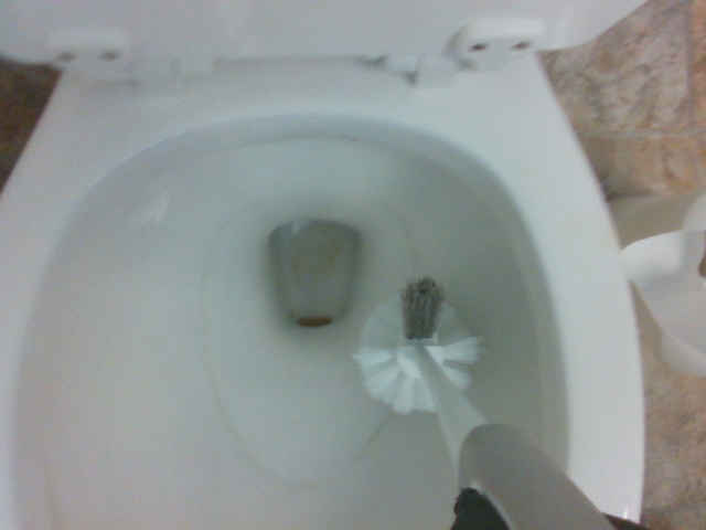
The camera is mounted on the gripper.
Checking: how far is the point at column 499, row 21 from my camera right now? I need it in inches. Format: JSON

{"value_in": 11.5}

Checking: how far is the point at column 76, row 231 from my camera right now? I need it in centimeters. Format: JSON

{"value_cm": 35.2}

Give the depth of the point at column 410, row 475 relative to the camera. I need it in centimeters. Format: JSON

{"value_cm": 46.5}

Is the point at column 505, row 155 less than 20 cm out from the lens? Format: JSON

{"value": false}

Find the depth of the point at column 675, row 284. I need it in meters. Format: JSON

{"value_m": 0.662}

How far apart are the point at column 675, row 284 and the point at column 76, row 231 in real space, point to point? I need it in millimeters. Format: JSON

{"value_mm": 555}

